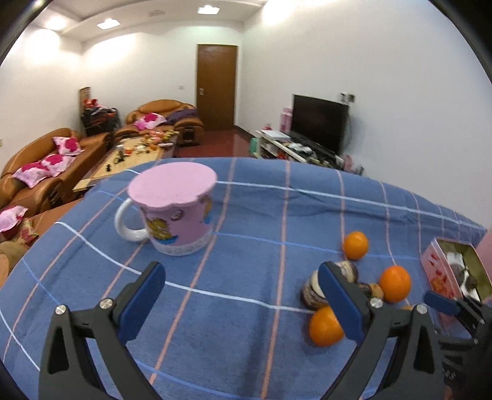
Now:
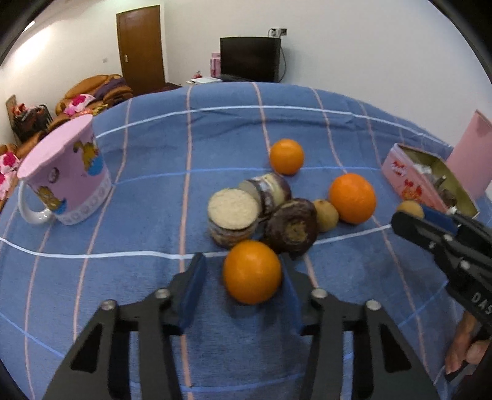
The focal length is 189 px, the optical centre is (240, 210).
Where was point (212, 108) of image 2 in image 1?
[305, 190]
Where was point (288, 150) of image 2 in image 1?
[358, 242]
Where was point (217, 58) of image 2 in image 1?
[289, 115]
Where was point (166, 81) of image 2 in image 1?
[235, 123]
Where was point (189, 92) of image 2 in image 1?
[289, 170]
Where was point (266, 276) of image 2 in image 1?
[338, 329]
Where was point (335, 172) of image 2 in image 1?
[386, 260]
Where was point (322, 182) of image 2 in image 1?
[375, 268]
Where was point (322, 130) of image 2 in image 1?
[382, 223]
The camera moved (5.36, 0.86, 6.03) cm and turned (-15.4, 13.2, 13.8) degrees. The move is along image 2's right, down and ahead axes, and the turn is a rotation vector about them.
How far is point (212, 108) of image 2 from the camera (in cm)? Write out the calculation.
Match in image 1: (305, 190)
Lens distortion: too large to triangulate
Depth by eye ≈ 20.9 cm
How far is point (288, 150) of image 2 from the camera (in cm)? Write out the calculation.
Match in image 1: (358, 242)
Lens distortion: too large to triangulate
Depth by eye ≈ 17.4 cm
